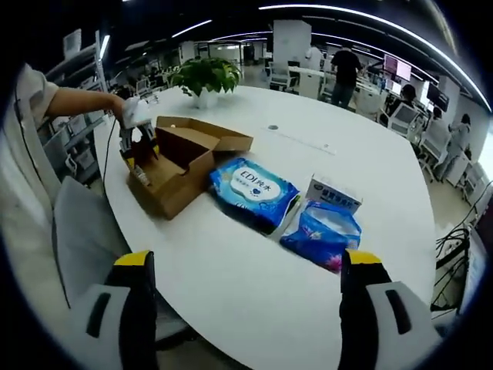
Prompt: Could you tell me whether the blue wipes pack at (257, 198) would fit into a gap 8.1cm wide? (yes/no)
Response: no

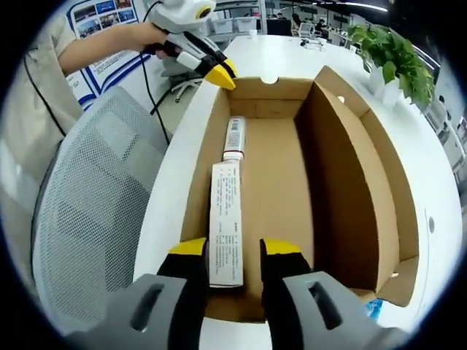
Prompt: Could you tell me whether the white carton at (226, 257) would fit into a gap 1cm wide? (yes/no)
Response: no

